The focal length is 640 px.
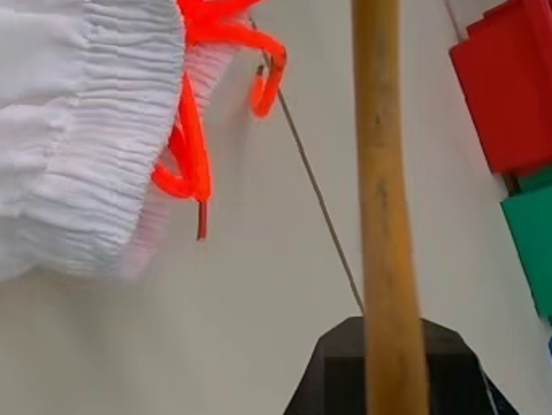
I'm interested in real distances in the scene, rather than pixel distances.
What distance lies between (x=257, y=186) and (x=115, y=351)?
0.339 ft

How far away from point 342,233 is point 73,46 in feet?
0.673

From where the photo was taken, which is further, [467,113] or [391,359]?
[467,113]

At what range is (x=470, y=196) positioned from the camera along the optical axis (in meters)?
0.460

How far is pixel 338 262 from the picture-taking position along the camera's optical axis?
1.040 feet

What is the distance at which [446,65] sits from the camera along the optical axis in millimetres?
482

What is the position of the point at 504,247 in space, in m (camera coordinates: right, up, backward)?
(0.178, -0.031, -0.484)

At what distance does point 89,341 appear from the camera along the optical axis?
8.02 inches

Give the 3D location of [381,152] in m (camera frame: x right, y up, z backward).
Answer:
(0.010, 0.005, -0.058)

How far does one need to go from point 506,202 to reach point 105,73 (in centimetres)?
41.5

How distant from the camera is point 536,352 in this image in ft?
1.594

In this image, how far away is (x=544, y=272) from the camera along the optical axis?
0.493 m

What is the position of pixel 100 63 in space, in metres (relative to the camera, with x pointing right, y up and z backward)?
(-0.038, 0.031, -0.144)

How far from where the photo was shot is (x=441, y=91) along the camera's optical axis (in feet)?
1.525

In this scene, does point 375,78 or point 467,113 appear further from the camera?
point 467,113

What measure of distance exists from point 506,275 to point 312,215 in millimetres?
234

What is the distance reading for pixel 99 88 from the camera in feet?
0.474

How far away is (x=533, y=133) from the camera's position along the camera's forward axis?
1.541 ft

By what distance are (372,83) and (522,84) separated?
44.9cm

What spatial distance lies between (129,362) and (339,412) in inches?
6.48
